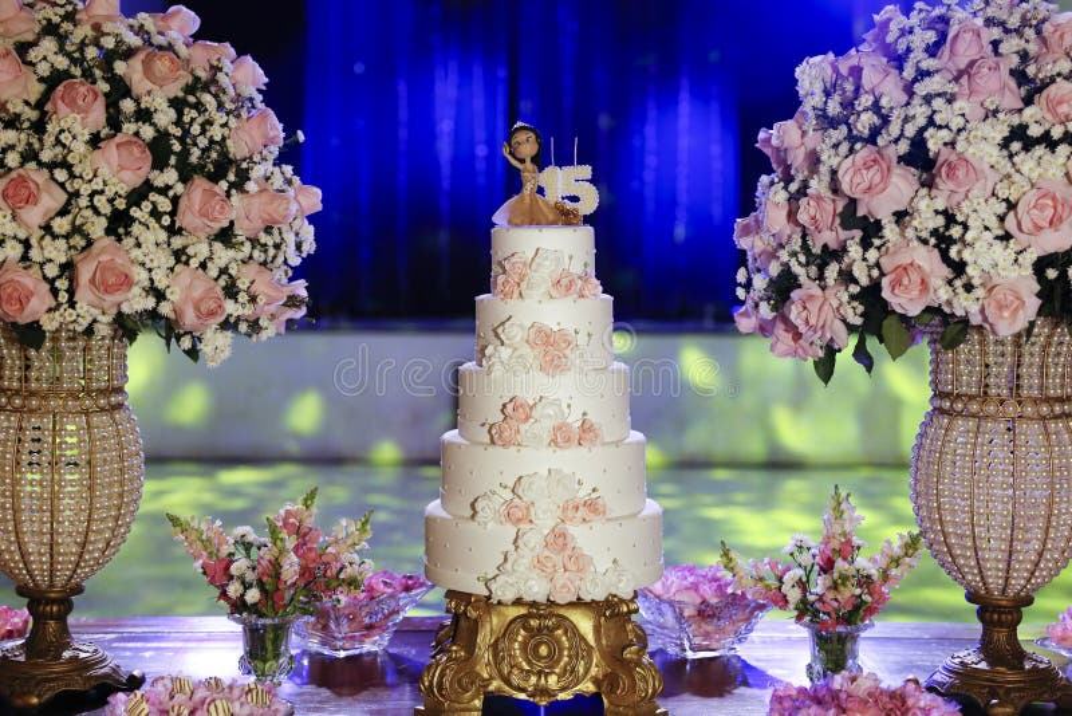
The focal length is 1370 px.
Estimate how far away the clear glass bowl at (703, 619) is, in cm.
372.5
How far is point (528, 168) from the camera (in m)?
3.54
